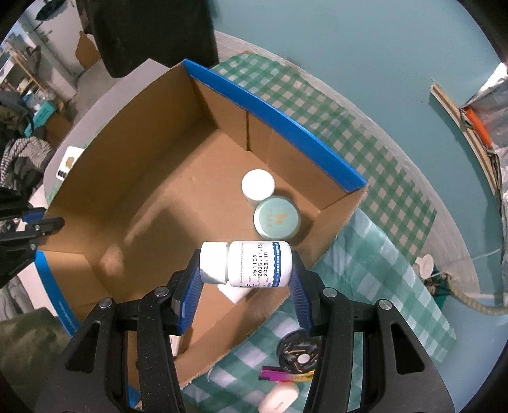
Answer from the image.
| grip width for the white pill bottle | 0.026 metres |
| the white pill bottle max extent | 0.050 metres |
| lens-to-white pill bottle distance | 0.099 metres |
